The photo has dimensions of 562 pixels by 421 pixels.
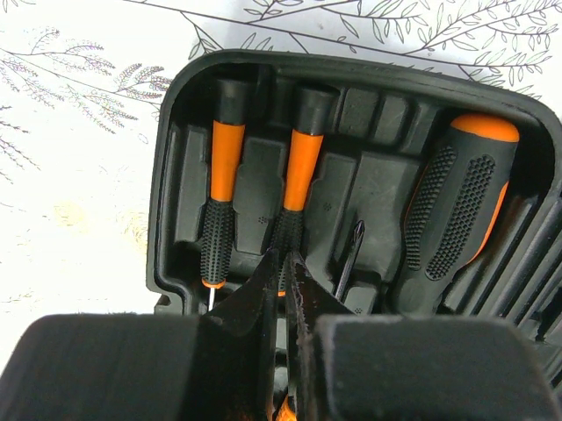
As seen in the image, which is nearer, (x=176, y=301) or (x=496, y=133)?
(x=496, y=133)

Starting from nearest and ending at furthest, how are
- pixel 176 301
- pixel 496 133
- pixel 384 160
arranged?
1. pixel 496 133
2. pixel 384 160
3. pixel 176 301

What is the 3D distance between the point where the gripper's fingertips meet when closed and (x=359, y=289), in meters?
0.039

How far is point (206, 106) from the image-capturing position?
124mm

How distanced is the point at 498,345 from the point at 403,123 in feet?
0.386

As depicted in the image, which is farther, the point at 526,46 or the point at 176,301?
the point at 176,301

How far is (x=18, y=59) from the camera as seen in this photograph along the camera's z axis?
0.144 meters

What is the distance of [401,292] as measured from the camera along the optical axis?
0.152m

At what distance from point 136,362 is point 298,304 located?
0.060 m

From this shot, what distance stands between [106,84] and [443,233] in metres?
0.151

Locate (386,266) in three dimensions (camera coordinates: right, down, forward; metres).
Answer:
(0.047, 0.024, 0.158)

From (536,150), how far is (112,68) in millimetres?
165

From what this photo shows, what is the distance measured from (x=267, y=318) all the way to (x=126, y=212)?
0.129 m

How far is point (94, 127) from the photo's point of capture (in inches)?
6.13

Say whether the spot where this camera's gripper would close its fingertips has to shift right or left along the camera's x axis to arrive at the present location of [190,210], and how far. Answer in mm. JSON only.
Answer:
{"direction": "left", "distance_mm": 38}

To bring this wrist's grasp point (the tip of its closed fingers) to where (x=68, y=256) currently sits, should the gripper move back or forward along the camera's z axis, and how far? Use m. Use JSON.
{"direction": "forward", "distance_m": 0.043}

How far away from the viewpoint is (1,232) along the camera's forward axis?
18.8 cm

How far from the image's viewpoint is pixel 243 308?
0.083 meters

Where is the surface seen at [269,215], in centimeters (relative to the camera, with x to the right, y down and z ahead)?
(-0.6, 0.0, 14.1)

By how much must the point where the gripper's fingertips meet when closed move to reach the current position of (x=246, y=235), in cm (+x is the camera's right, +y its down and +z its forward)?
(-1.5, -1.0, -0.3)

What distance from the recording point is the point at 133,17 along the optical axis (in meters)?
0.133

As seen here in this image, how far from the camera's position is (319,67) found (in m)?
0.108

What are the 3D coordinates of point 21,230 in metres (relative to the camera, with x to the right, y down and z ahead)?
(-0.144, 0.009, 0.186)

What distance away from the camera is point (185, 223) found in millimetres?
145

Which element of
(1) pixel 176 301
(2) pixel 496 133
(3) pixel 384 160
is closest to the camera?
(2) pixel 496 133

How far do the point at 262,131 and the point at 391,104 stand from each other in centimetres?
5.1
